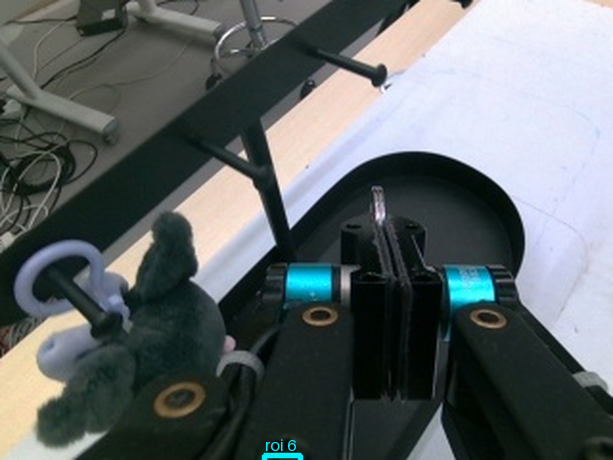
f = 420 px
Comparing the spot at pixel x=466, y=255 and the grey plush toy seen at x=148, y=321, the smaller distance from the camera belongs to the grey plush toy seen at x=148, y=321.
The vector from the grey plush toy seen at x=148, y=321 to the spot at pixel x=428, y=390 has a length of 5 inches.
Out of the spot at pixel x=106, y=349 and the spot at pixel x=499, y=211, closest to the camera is the spot at pixel x=106, y=349.
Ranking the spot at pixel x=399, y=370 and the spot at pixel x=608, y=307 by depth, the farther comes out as the spot at pixel x=608, y=307.
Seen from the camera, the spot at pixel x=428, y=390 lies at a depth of 3 inches.
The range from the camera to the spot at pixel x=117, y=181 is 6 inches.
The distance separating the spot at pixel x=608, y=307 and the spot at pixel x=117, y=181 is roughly 12 inches.
